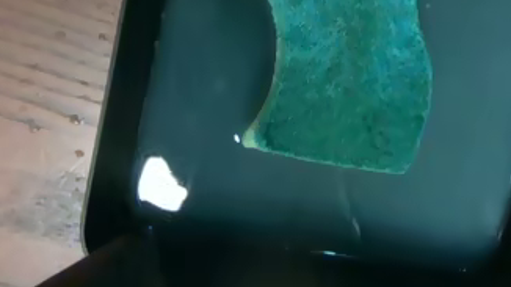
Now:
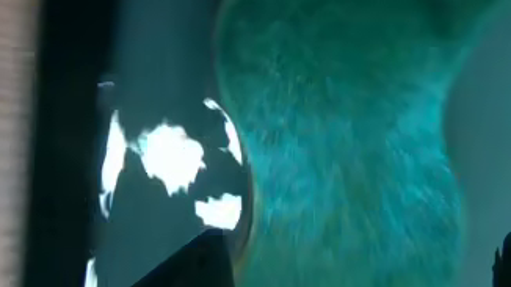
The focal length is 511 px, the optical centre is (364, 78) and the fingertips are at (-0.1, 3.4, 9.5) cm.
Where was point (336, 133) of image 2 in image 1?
out of view
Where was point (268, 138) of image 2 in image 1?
out of view
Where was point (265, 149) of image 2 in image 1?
[289, 7]
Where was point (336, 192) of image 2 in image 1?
[338, 43]
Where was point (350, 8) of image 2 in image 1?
out of view
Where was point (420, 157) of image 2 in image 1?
[401, 25]
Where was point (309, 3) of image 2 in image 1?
out of view
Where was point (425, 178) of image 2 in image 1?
[404, 42]
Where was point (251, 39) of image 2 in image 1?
out of view
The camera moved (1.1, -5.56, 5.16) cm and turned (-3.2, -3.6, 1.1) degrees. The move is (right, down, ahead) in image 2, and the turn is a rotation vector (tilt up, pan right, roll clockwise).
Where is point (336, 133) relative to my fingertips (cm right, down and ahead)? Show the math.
Match in image 1: out of view, so can't triangulate
Estimated depth ≈ 13.5 cm
Right of the camera = (x - centre x) * depth / focal length = (336 - 364) * 13.5 / 511 = -0.7 cm
Down from the camera = (y - centre y) * depth / focal length = (133 - 78) * 13.5 / 511 = 1.5 cm
From the fingertips = (right, down, depth) - fingertips = (-0.7, 1.5, 13.5) - (-0.1, 3.4, 9.5) = (-0.6, -1.9, 4.0) cm
If I closed now, would that point be between the fingertips? no
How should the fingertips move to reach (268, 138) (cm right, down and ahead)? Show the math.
Match in image 1: out of view, so can't triangulate
Estimated depth ≈ 13.2 cm
Right of the camera = (x - centre x) * depth / focal length = (268 - 364) * 13.2 / 511 = -2.5 cm
Down from the camera = (y - centre y) * depth / focal length = (138 - 78) * 13.2 / 511 = 1.5 cm
From the fingertips = (right, down, depth) - fingertips = (-2.5, 1.5, 13.2) - (-0.1, 3.4, 9.5) = (-2.4, -1.9, 3.7) cm
If I closed now, would that point be between the fingertips? no
